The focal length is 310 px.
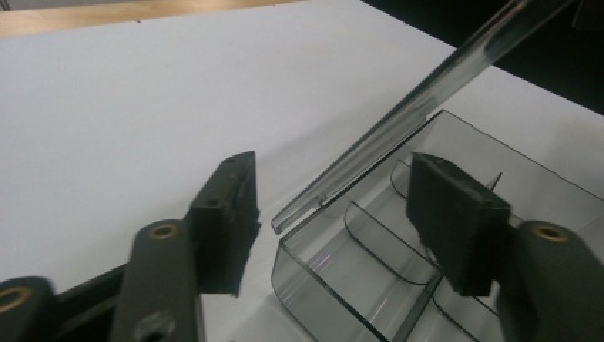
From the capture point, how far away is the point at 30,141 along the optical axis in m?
0.192

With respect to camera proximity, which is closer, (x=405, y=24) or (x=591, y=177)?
(x=591, y=177)

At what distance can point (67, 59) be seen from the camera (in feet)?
0.852

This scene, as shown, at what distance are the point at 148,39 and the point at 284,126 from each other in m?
0.178

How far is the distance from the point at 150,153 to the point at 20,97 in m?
0.106

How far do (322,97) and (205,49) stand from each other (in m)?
0.134

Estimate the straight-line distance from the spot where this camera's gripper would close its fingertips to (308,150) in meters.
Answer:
0.130

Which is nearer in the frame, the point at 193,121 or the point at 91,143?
the point at 91,143

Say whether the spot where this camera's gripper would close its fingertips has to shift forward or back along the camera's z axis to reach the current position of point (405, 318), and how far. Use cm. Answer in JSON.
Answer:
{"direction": "forward", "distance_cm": 4.7}

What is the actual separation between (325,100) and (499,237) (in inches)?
9.63

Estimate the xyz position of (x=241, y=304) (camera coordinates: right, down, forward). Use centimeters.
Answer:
(-2.9, 6.5, 15.0)

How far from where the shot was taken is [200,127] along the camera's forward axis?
0.767 feet

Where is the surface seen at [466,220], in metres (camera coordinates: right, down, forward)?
(0.039, 0.012, 0.074)

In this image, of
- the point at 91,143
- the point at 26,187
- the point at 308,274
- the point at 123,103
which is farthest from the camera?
the point at 123,103

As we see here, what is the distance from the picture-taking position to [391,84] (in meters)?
0.353

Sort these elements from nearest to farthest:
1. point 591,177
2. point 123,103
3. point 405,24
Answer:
1. point 123,103
2. point 591,177
3. point 405,24

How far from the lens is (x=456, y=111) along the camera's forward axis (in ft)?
1.125

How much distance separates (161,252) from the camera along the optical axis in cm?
6.3

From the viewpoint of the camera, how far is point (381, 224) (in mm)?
203

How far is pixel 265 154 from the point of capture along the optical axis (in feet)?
0.748

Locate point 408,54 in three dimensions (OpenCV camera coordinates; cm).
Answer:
(14.8, -16.3, 43.2)

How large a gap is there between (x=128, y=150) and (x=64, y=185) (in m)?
0.042

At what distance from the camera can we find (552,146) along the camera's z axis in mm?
330

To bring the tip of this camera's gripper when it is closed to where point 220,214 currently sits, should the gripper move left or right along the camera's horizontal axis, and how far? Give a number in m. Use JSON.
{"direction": "left", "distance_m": 0.029}

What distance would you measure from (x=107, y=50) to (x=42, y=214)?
185mm

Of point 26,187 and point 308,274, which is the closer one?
point 308,274

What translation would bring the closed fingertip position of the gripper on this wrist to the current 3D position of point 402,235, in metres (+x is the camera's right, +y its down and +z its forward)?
(0.055, 0.034, 0.086)
